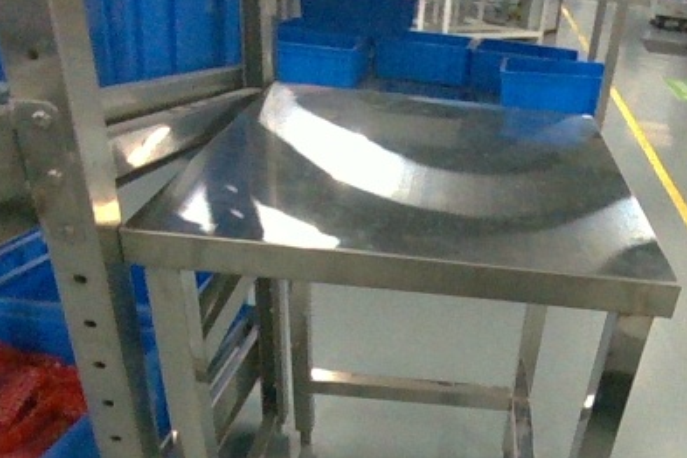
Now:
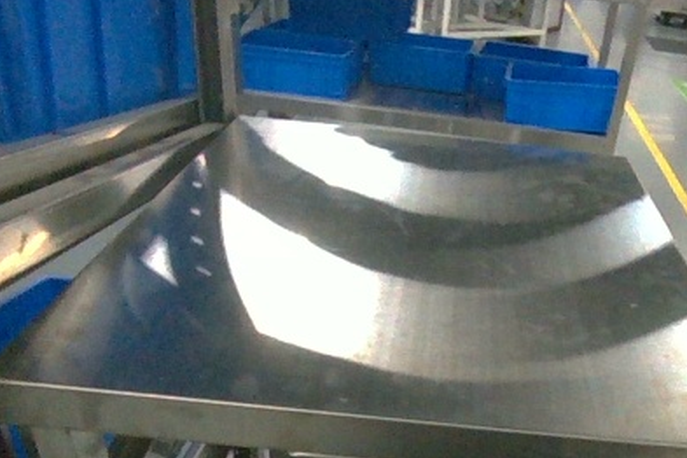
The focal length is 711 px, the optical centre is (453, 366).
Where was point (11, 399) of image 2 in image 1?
[143, 244]
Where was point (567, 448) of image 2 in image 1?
[525, 279]
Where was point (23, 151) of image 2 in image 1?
[133, 88]
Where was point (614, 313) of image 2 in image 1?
[567, 209]
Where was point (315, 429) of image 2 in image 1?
[351, 265]
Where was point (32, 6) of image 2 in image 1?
out of view
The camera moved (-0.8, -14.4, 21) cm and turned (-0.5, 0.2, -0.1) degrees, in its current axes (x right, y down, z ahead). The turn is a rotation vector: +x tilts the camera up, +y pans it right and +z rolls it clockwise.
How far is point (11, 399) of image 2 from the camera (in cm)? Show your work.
Same point in image 1: (143, 244)
Lens distortion: small
Corrected for the turn = (143, 244) rotated by (0.5, -0.2, 0.1) degrees = (140, 237)
Shift in y = 237 - 399 = -162 px
Pixels from centre = 237 - 366 = -129 px
Depth = (focal length × move down - pixels from centre × move ahead) / shift = (711 × (-14.4) - (-129) × 21) / (-162) = (-10238.4 - (-2709)) / (-162) = -7529.4 / (-162) = 46.5 cm
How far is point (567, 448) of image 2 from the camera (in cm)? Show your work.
Same point in image 1: (525, 279)
Lens distortion: small
Corrected for the turn = (525, 279) rotated by (0.5, -0.2, 0.1) degrees = (523, 273)
Shift in y = 273 - 448 = -175 px
Pixels from centre = 273 - 366 = -93 px
Depth = (focal length × move down - pixels from centre × move ahead) / shift = (711 × (-14.4) - (-93) × 21) / (-175) = (-10238.4 - (-1953)) / (-175) = -8285.4 / (-175) = 47.3 cm
